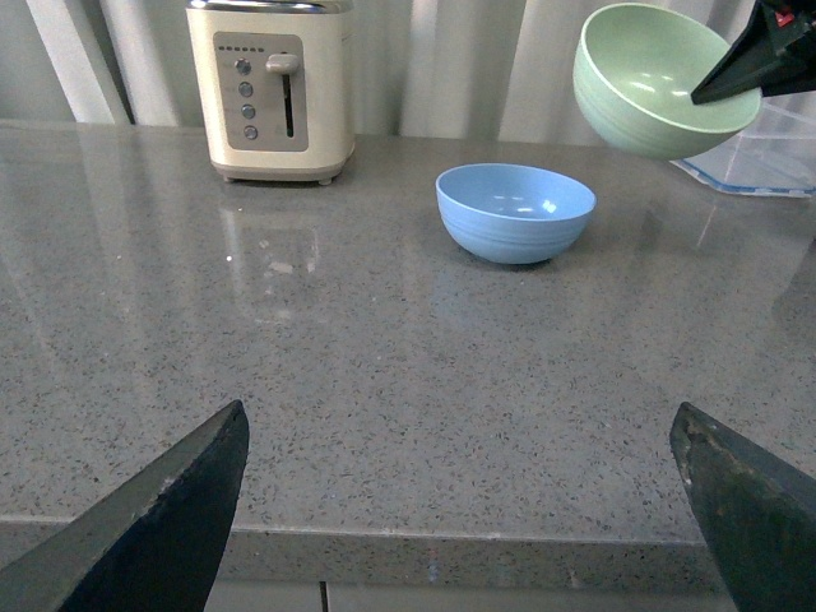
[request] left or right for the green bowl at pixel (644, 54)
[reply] right
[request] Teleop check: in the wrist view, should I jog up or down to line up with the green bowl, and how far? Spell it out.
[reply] up five centimetres
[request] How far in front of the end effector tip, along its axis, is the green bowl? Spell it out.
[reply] forty centimetres
